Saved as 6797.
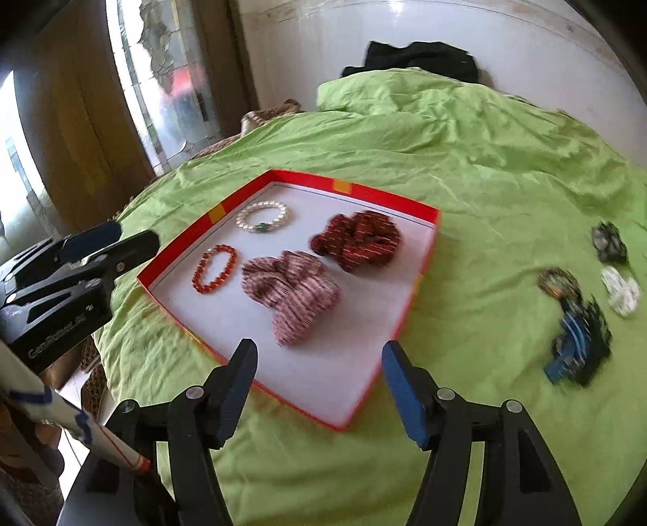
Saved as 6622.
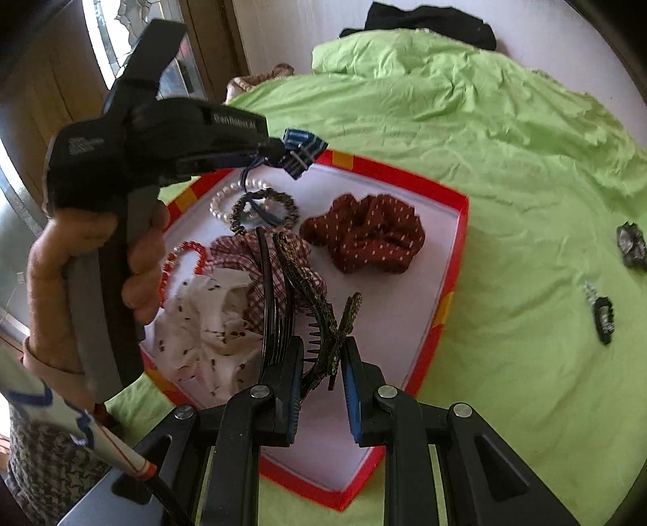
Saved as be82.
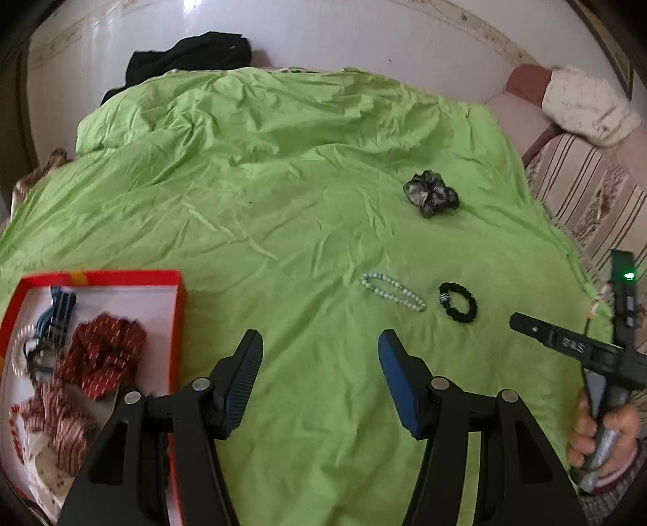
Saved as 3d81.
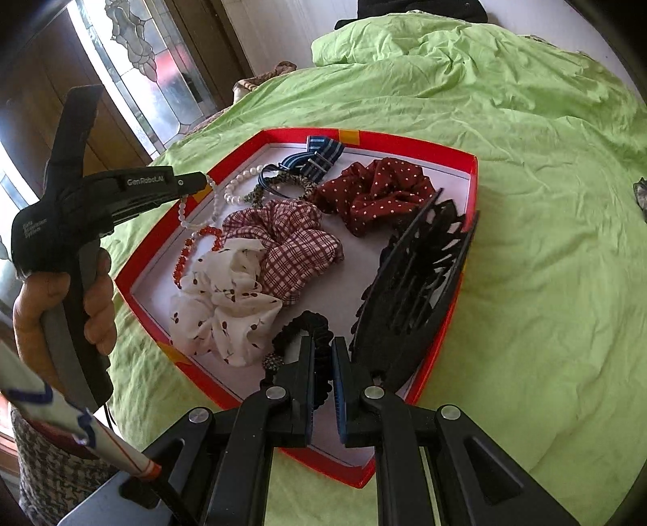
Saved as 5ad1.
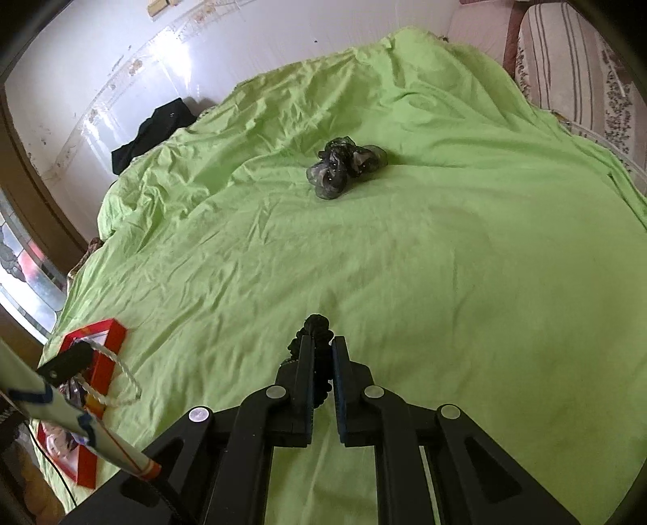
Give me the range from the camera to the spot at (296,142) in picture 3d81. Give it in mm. The distance between the lens and the spot at (296,142) in picture 3d81 is 282 millimeters.
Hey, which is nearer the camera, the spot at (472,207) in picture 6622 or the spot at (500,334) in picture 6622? The spot at (472,207) in picture 6622 and the spot at (500,334) in picture 6622 differ in depth, and the closer of them is the spot at (500,334) in picture 6622.
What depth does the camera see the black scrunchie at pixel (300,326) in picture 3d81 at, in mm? Measured from the camera, the black scrunchie at pixel (300,326) in picture 3d81 is 139 millimeters away.
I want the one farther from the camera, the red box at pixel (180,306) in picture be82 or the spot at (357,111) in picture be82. Comparing the spot at (357,111) in picture be82 and the red box at pixel (180,306) in picture be82, the more distant object is the spot at (357,111) in picture be82.
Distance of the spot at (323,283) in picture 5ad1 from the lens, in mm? The estimated depth of the spot at (323,283) in picture 5ad1 from the camera is 220 millimeters.
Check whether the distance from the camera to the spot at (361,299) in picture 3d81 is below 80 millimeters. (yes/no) No
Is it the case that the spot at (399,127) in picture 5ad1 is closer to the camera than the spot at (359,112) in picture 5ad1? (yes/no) Yes
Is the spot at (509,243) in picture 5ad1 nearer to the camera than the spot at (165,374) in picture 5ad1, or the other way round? Comparing how far the spot at (165,374) in picture 5ad1 and the spot at (509,243) in picture 5ad1 are from the camera, the nearer is the spot at (509,243) in picture 5ad1.
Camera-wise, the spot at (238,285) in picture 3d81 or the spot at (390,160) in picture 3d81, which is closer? Of the two, the spot at (238,285) in picture 3d81 and the spot at (390,160) in picture 3d81, the one nearest the camera is the spot at (238,285) in picture 3d81.
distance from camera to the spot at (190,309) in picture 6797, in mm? The z-distance from the camera to the spot at (190,309) in picture 6797 is 234 millimeters.
